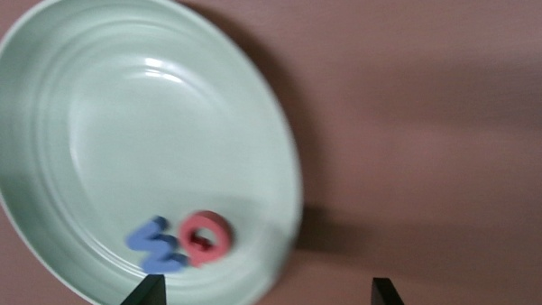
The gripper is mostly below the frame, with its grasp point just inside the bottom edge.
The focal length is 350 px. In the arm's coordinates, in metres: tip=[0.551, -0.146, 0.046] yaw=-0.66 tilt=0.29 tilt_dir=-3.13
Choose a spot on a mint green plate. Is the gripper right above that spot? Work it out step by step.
Mint green plate: at (137, 115)
Where the gripper would land: (282, 265)
Error right in the picture ~ -0.093 m
Error up in the picture ~ 0.077 m
Picture right, in the arm's axes = (cos(yaw), sin(yaw)) = (cos(-0.66), sin(-0.66)) = (0.790, -0.613)
Picture up, in the arm's axes = (-sin(yaw), cos(yaw)) = (0.613, 0.790)
Move = error right * picture right + error up * picture up = -0.093 * (0.790, -0.613) + 0.077 * (0.613, 0.790) = (-0.026, 0.118) m
Goal = tip + move = (0.551, -0.146) + (-0.026, 0.118) = (0.525, -0.028) m
Distance to move = sqrt((-0.026)**2 + 0.118**2) = 0.121 m
Lined up (within 0.02 m)? 0.121 >= 0.02, so no
